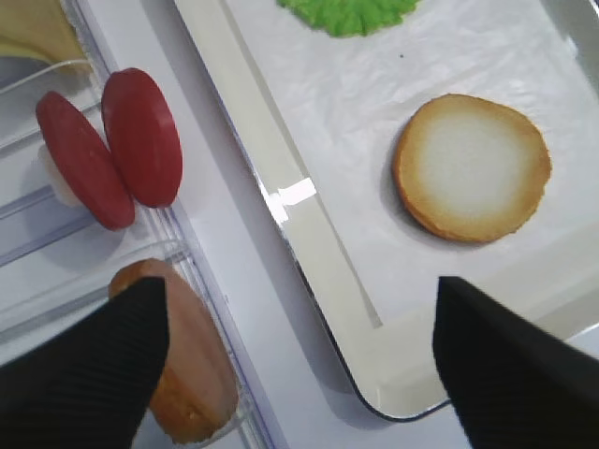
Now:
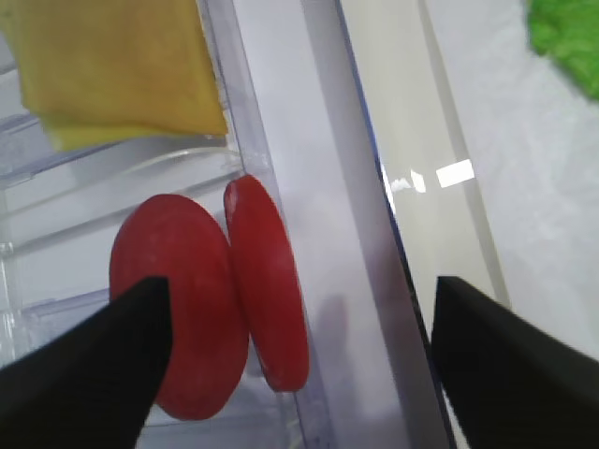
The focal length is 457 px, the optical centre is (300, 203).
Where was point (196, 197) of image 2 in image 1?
hidden
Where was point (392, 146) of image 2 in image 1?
[210, 66]
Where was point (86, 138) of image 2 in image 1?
[1, 50]
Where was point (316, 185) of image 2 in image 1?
[165, 100]
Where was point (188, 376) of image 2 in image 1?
[99, 199]
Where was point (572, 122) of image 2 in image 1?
[305, 41]
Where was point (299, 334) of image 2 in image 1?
[172, 147]
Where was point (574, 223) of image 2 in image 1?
[316, 93]
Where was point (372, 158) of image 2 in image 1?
[199, 77]
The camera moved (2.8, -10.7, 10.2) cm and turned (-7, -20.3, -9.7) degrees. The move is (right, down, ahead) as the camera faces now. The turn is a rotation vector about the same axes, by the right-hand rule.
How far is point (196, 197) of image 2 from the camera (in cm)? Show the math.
In image 1: hidden, so can't triangulate
Estimated depth ≈ 23.4 cm
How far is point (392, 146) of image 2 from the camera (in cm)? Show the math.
In image 1: (210, 66)
Lens distortion: small
Without the rotation = (210, 66) rotated by (7, 20.3, 9.7) degrees = (403, 2)
Parallax in y = 2 - 146 = -144 px
Pixels from centre = 2 - 203 = -201 px
Depth = (focal length × move down - pixels from centre × move ahead) / parallax = (457 × (-10.7) - (-201) × 10.2) / (-144) = (-4889.9 - (-2050.2)) / (-144) = -2839.7 / (-144) = 19.7 cm
